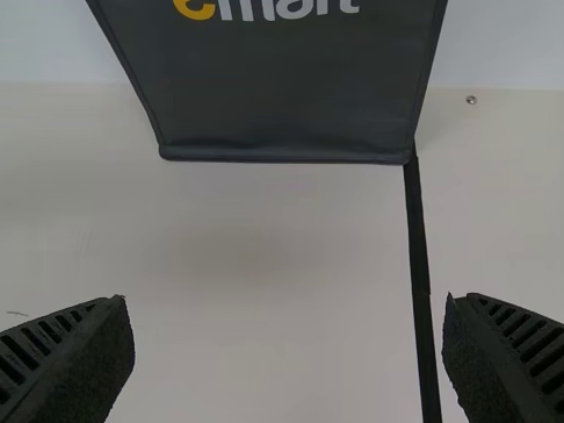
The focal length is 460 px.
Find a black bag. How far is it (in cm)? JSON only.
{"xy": [239, 80], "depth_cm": 43.3}
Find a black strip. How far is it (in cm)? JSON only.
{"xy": [425, 353], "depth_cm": 44.2}
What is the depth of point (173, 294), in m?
0.464
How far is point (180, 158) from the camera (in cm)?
53.2
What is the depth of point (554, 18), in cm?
50.3
